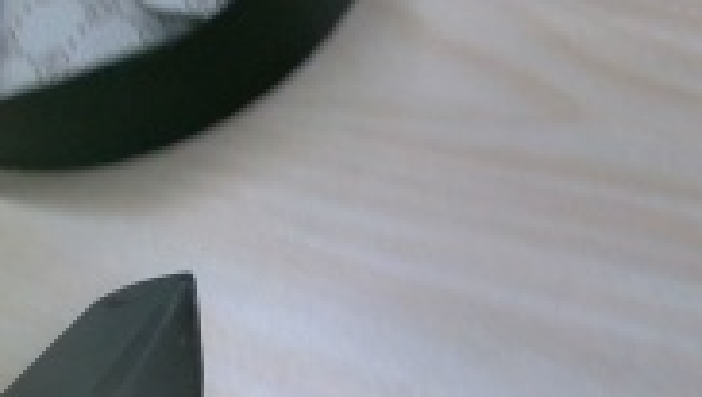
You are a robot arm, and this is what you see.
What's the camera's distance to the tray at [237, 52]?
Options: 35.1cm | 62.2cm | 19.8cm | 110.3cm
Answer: 19.8cm
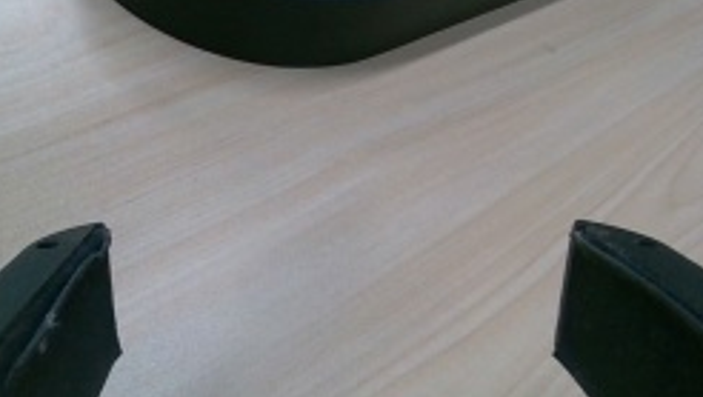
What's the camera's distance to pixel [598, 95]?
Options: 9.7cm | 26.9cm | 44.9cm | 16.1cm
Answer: 26.9cm
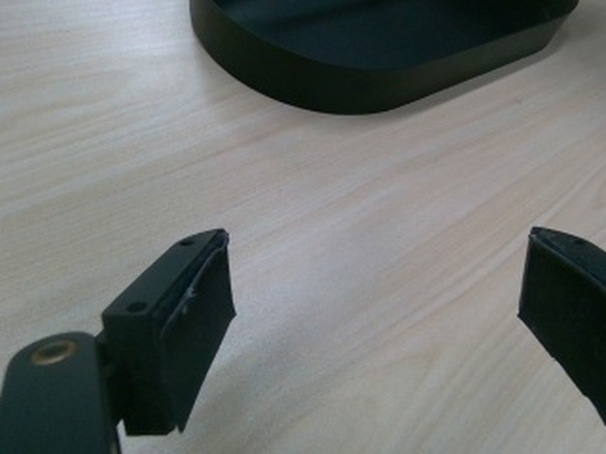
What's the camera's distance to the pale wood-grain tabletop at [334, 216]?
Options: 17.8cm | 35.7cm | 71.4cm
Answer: 17.8cm
